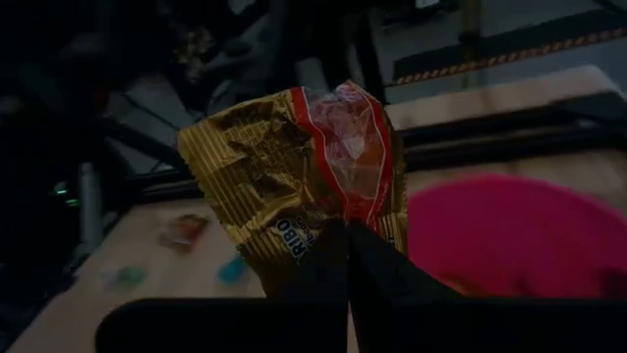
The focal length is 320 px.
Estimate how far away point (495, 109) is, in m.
0.433
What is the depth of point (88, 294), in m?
0.439
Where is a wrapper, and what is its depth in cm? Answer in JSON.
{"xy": [292, 157], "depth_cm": 10.8}
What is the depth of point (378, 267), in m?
0.071
